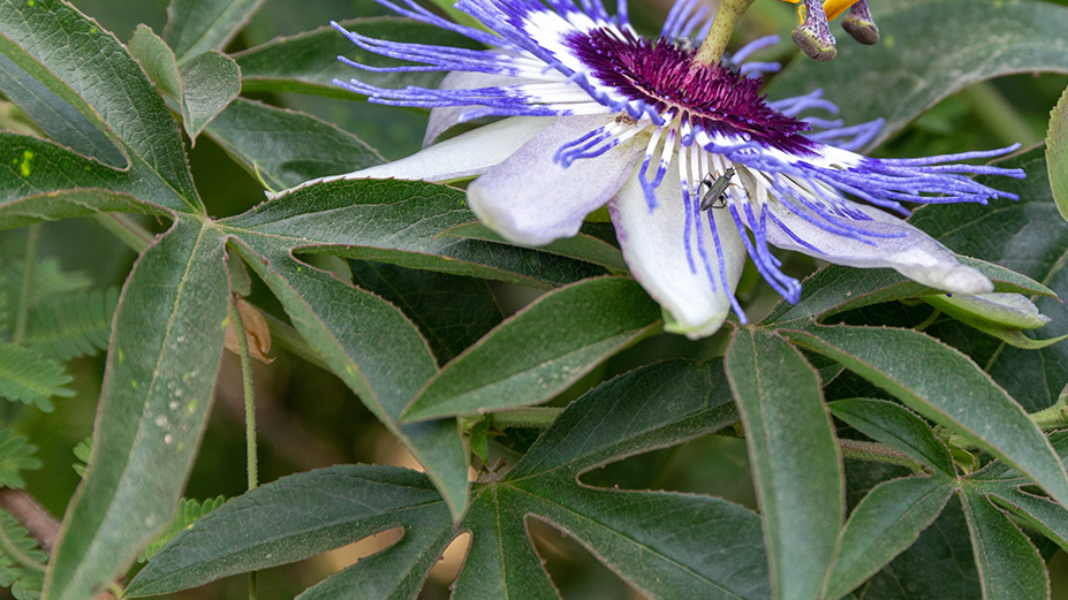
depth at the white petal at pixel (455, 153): 209 millimetres
